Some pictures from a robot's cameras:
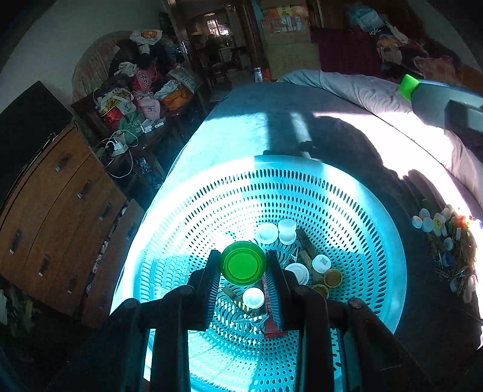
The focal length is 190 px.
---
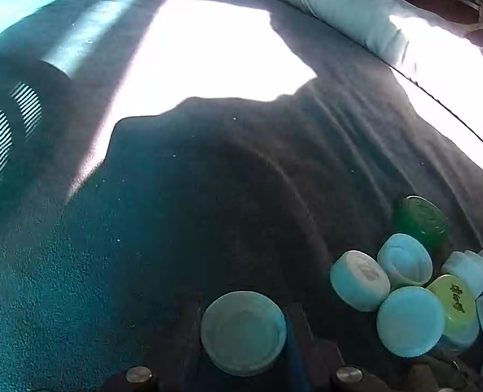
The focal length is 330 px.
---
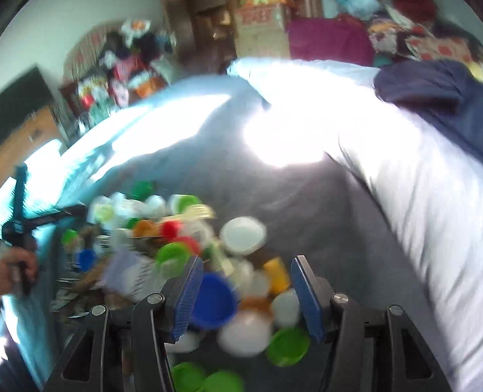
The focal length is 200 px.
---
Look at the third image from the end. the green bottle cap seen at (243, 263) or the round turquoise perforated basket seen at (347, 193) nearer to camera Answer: the green bottle cap
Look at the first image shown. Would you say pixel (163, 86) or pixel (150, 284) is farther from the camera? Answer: pixel (163, 86)
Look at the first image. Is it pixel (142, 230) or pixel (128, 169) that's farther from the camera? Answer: pixel (128, 169)
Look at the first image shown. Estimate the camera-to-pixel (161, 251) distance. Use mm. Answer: 257 millimetres
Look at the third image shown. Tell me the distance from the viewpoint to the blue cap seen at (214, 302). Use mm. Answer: 126 millimetres
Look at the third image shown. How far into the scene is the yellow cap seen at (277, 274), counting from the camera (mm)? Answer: 157 millimetres
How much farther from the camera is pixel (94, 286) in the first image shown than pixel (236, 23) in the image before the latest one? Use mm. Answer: 240 millimetres
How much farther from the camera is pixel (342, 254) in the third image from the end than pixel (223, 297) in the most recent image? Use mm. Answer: 126 millimetres
